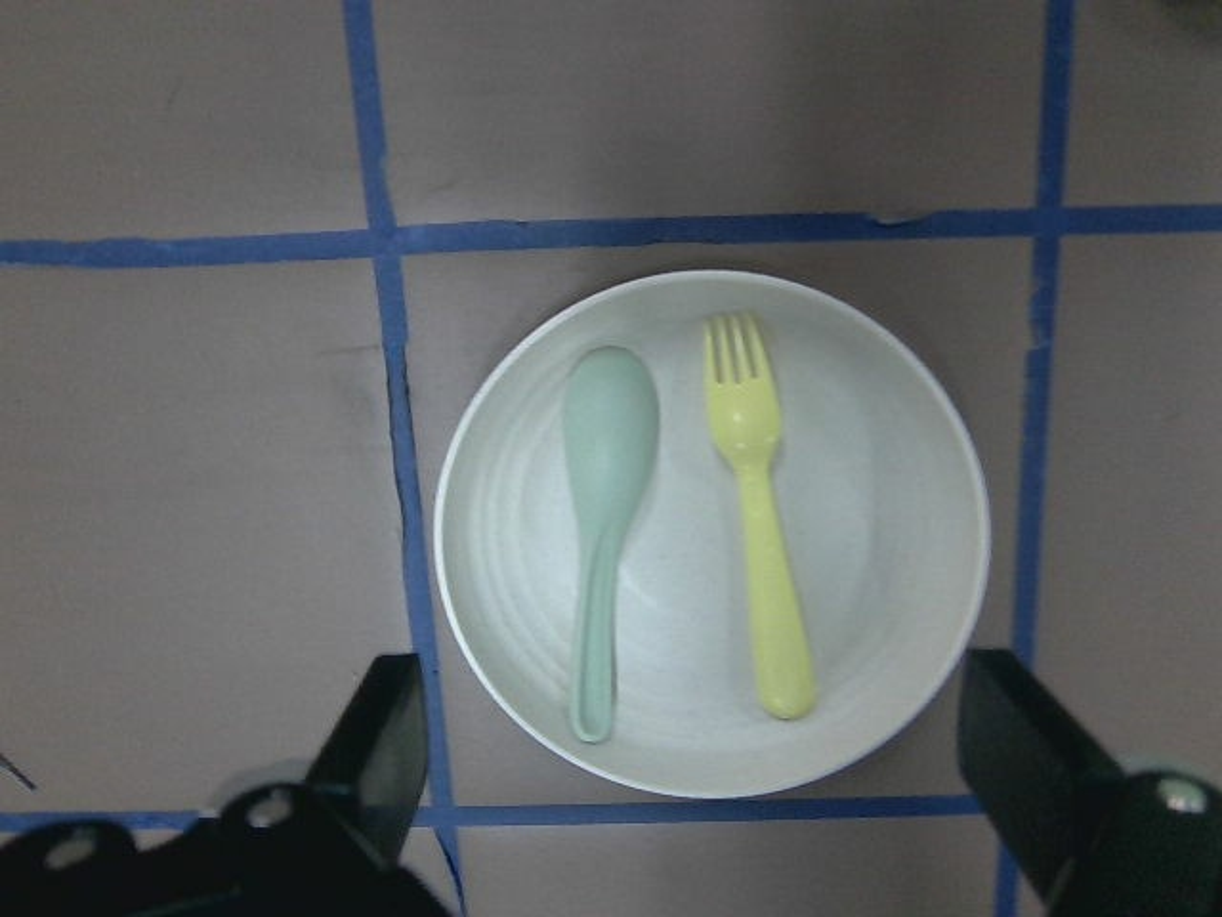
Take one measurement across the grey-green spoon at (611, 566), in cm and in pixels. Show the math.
Physical span: about 15.0 cm
Endpoints: (611, 348), (611, 728)
Span in the image = 728 - 348 = 380 px
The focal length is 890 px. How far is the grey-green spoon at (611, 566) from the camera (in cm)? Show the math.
Distance from the camera = focal length * physical span / span in the image = 890 * 15.0 / 380 = 35.1 cm
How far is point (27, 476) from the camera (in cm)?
33.9
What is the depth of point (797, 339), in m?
0.328
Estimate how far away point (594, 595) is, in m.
0.347
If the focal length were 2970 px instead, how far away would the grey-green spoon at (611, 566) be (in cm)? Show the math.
Distance from the camera = focal length * physical span / span in the image = 2970 * 15.0 / 380 = 117.2 cm
